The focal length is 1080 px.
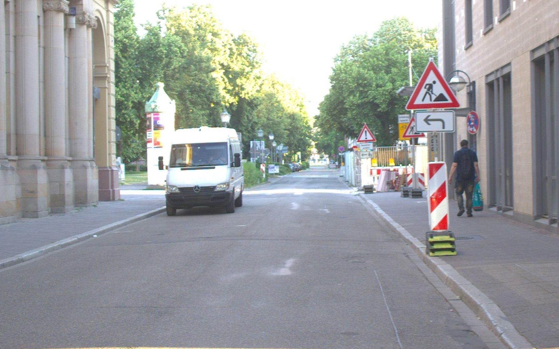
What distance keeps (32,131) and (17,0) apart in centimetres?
325

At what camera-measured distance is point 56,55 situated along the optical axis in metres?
30.1

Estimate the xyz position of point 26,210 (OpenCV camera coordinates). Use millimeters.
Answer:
(-6183, 872, 26519)

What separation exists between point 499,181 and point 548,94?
6242 mm

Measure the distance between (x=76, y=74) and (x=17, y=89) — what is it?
581 centimetres

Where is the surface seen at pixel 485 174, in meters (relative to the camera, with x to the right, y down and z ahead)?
(4.79, -0.01, 25.15)

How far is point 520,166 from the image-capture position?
24723 millimetres

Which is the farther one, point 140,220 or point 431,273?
point 140,220

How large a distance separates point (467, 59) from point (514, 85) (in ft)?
23.5

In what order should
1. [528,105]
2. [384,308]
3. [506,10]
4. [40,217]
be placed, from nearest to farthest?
[384,308] < [528,105] < [506,10] < [40,217]

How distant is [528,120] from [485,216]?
367 cm

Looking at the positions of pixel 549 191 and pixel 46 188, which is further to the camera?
pixel 46 188

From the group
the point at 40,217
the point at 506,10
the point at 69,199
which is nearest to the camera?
the point at 506,10

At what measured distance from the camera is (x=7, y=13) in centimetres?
2441

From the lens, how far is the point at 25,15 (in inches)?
1072

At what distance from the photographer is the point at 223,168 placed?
1191 inches

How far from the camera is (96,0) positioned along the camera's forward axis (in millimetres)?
33238

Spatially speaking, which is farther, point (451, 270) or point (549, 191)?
point (549, 191)

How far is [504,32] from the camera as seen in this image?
1004 inches

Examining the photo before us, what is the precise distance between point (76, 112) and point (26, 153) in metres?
5.60

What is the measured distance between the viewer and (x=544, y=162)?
21.0m

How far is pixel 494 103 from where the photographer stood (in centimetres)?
2715

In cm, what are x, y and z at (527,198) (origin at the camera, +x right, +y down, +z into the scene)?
(520, 50, 2275)
